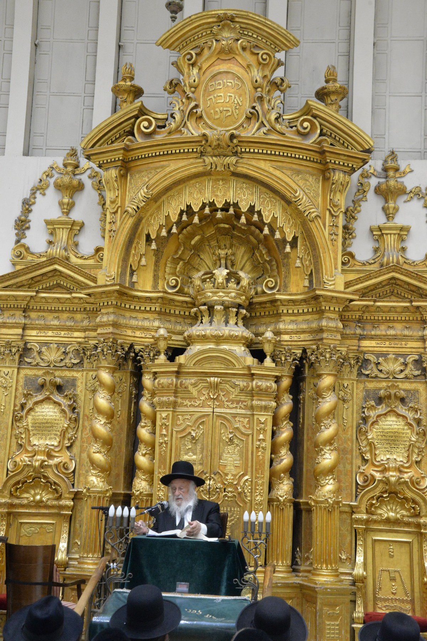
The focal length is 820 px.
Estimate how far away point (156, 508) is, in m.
8.176
